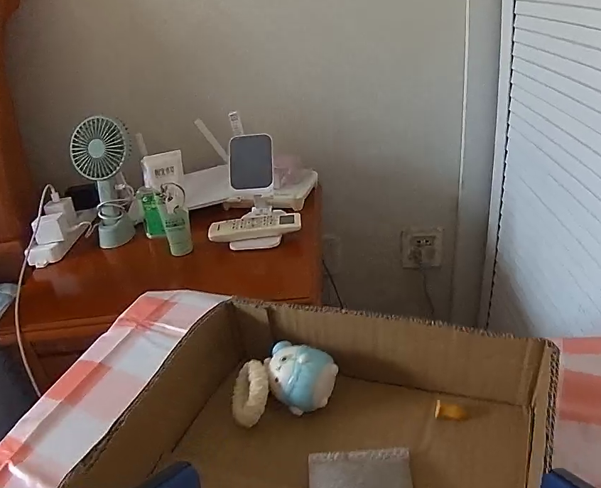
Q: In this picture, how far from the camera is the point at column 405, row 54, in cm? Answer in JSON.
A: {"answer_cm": 90.4}
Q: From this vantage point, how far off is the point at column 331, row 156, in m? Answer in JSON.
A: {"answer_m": 1.002}
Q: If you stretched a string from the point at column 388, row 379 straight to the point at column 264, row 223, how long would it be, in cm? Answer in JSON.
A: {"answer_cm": 42.4}
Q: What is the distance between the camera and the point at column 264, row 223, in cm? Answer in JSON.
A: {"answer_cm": 77.5}
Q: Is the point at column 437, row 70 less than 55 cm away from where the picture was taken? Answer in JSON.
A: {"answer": false}
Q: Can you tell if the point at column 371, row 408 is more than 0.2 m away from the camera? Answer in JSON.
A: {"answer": true}
